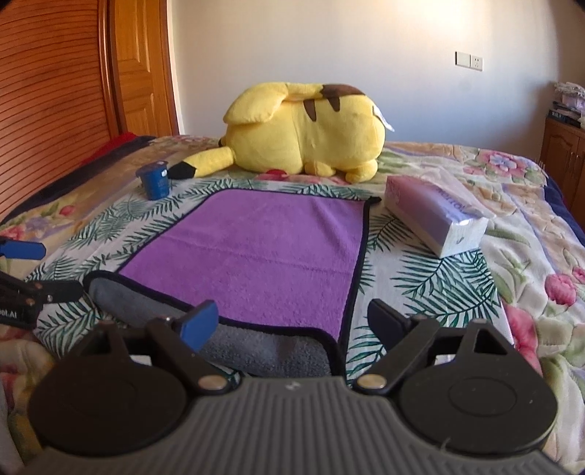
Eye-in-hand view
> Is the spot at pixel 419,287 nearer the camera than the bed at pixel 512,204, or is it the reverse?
spot at pixel 419,287
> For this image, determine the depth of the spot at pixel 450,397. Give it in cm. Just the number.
4.5
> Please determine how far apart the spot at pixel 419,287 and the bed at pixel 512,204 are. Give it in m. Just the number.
0.438
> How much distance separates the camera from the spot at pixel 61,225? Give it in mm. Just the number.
437
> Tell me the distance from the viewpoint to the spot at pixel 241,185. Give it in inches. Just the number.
20.6
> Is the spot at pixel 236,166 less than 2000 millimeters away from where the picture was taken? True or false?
true
